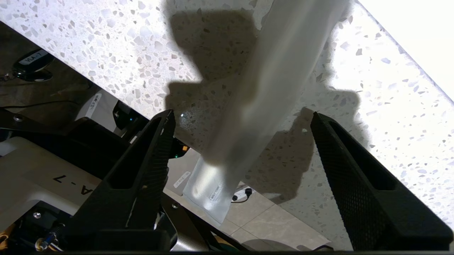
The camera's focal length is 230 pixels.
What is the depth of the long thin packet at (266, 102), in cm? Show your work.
Real span ~ 3.5 cm
Edges: (237, 87), (288, 114)
Apparent span = sqrt((288 - 237)**2 + (114 - 87)**2) = 58 px
Depth = focal length * real span / apparent span = 230 * 3.5 / 58 = 13.9 cm
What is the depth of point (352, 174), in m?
0.083
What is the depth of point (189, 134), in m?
0.161
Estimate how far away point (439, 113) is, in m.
0.132
